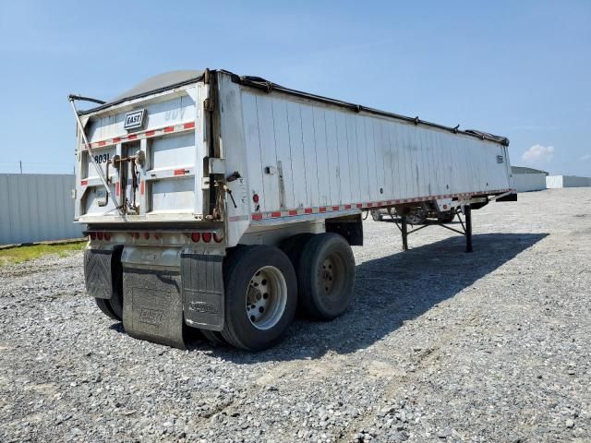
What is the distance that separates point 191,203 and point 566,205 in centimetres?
3003

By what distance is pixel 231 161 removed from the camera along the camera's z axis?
16.4 feet

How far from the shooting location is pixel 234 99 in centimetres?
511

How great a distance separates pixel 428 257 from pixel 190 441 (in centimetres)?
933

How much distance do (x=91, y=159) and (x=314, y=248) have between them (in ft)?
10.5

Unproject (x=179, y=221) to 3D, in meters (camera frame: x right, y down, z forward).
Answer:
(-1.29, 0.01, 5.08)

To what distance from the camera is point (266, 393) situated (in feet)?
13.3

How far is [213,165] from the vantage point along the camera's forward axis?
188 inches

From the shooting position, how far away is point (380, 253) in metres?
12.6

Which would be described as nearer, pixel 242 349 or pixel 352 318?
pixel 242 349

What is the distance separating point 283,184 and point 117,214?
2106 mm

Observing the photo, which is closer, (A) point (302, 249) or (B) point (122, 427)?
(B) point (122, 427)

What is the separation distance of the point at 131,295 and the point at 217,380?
189 centimetres

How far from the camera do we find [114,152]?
5.93m

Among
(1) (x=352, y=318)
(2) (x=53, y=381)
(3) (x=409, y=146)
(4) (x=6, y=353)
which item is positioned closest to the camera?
(2) (x=53, y=381)

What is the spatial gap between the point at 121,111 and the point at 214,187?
6.61 feet

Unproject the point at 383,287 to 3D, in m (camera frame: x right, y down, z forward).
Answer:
(1.59, 1.19, 8.26)

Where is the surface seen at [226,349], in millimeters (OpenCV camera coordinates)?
(-803, 1492, 5344)

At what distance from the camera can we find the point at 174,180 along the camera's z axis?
5.26 metres

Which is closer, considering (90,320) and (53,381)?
(53,381)

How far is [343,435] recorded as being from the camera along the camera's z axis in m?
3.30

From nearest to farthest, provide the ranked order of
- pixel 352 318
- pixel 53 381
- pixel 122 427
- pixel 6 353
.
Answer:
pixel 122 427 < pixel 53 381 < pixel 6 353 < pixel 352 318

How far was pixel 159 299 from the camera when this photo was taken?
539cm
